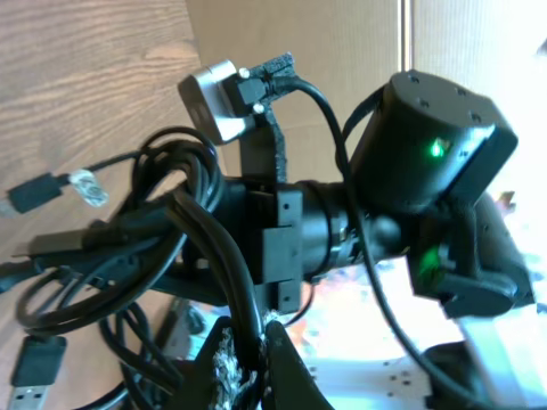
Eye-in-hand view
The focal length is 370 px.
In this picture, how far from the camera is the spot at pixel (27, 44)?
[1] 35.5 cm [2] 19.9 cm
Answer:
[1]
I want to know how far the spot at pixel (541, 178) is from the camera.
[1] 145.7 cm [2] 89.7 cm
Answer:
[2]
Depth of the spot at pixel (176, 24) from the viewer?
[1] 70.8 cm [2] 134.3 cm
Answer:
[1]
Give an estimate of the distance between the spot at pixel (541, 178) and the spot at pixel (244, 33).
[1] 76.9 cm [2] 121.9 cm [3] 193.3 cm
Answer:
[1]
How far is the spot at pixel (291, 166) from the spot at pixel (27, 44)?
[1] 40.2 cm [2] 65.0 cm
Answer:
[2]
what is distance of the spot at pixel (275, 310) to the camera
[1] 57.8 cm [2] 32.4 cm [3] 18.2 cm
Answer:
[3]
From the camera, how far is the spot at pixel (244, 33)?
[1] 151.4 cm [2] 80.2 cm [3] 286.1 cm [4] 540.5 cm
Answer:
[2]
